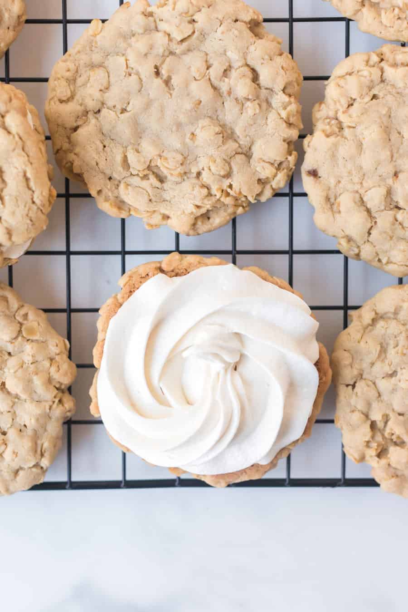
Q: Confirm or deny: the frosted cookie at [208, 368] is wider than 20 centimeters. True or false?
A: False
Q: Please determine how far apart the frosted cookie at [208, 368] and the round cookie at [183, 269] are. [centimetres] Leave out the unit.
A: 3.5
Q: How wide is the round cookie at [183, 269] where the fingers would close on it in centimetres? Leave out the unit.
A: 7.7
